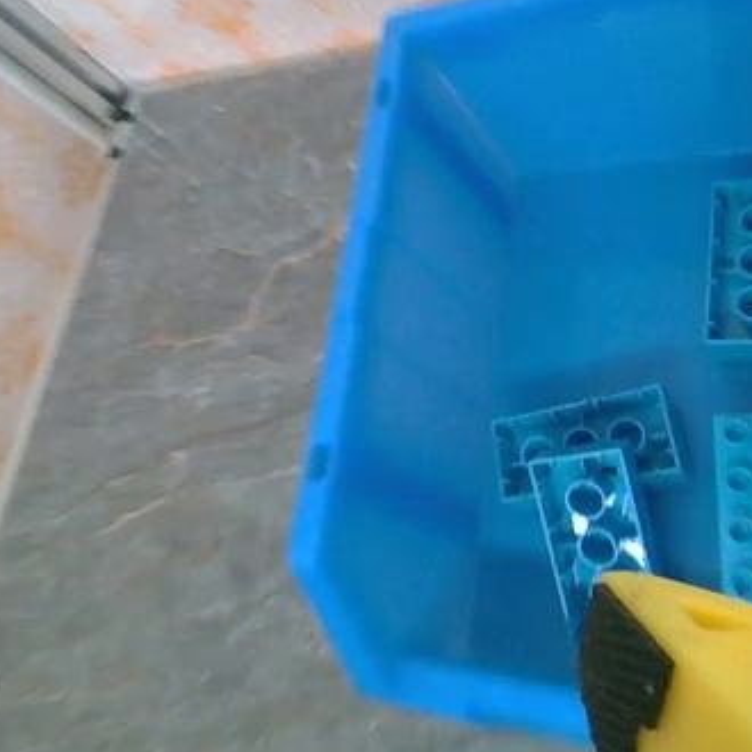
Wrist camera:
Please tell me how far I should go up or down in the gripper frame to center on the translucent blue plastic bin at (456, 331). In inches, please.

Move 3.9 in down.

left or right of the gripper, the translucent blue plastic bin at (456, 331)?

Confirmed: right.

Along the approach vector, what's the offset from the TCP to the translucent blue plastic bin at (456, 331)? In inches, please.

About 9.2 in.

